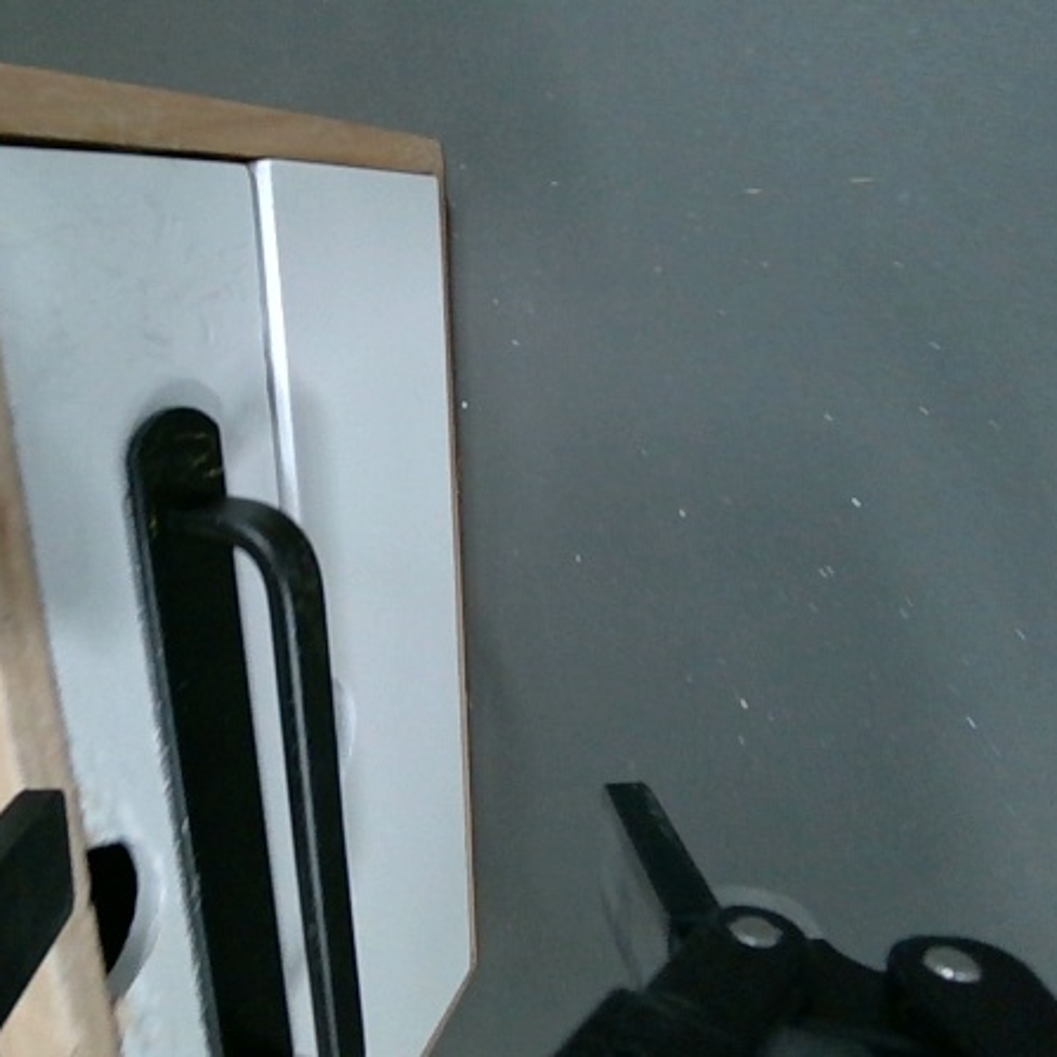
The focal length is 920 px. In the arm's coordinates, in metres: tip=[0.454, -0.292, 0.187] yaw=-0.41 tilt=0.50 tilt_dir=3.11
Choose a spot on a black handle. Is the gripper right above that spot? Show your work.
Black handle: at (187, 524)
Spot straight below the gripper: (610, 542)
Offset right in the picture ≈ -0.054 m
Offset up in the picture ≈ 0.046 m
Picture right, in the arm's axes = (cos(yaw), sin(yaw)) = (cos(-0.41), sin(-0.41)) = (0.917, -0.399)
Picture up, in the arm's axes = (-sin(yaw), cos(yaw)) = (0.399, 0.917)
Move = offset right × picture right + offset up × picture up = -0.054 × (0.917, -0.399) + 0.046 × (0.399, 0.917) = (-0.031, 0.064) m
New position = tip + move = (0.454, -0.292) + (-0.031, 0.064) = (0.423, -0.228) m
Length of the move = √((-0.031)² + 0.064²) = 0.071 m
Lined up (within 0.02 m)? 0.071 ≥ 0.02, so no
